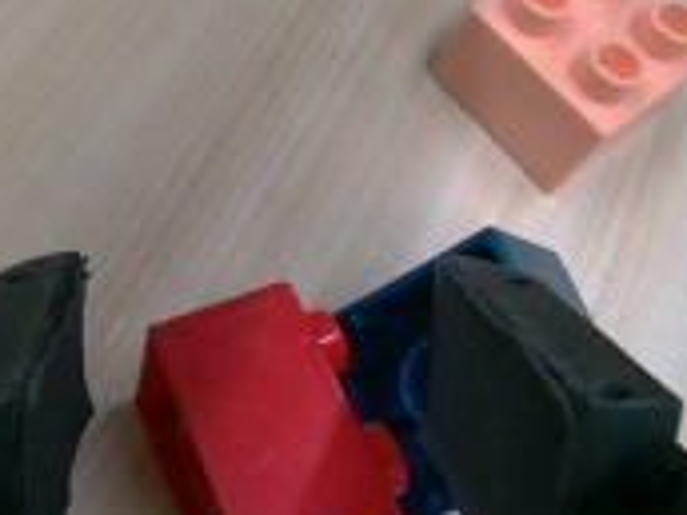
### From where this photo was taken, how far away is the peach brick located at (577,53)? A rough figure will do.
154 millimetres from the camera.

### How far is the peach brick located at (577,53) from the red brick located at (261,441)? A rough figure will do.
Approximately 91 millimetres.

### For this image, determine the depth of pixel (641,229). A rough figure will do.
I'd say 166 millimetres.

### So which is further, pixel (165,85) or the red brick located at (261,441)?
Pixel (165,85) is the more distant one.

